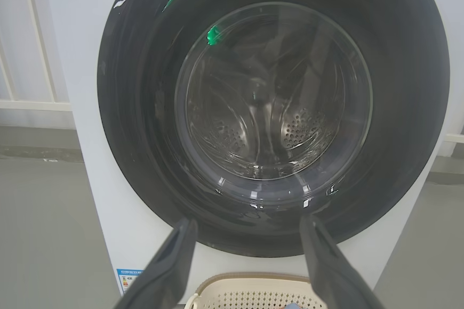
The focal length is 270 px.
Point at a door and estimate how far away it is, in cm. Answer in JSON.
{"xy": [138, 123], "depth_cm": 37.1}
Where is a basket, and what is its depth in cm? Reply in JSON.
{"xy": [248, 298], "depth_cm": 56.1}
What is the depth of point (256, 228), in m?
0.462
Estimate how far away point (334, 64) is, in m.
0.376
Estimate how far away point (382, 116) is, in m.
0.378
